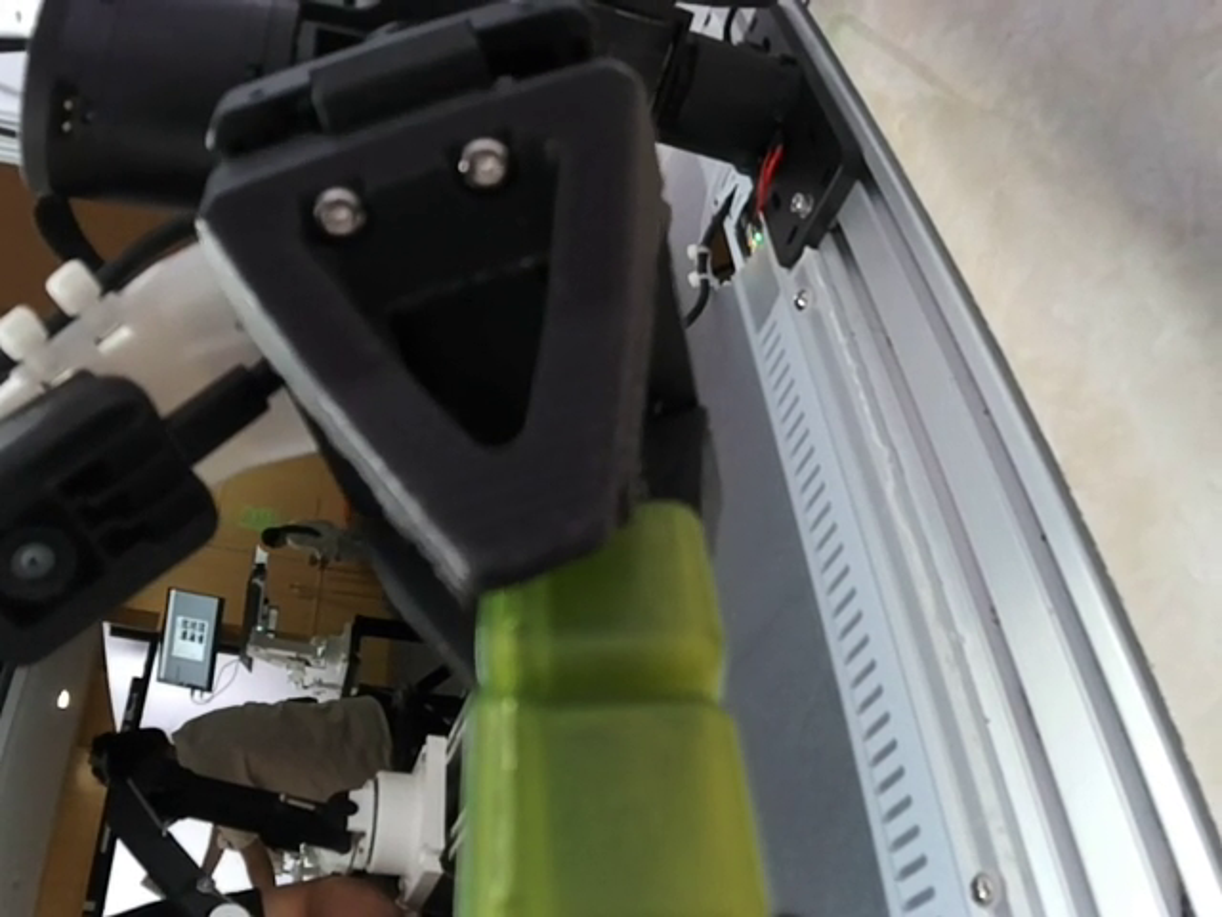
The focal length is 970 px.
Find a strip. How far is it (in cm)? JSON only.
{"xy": [604, 747], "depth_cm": 8.0}
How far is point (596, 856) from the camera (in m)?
0.073
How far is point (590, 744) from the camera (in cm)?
8.0
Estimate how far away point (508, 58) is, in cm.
13.9
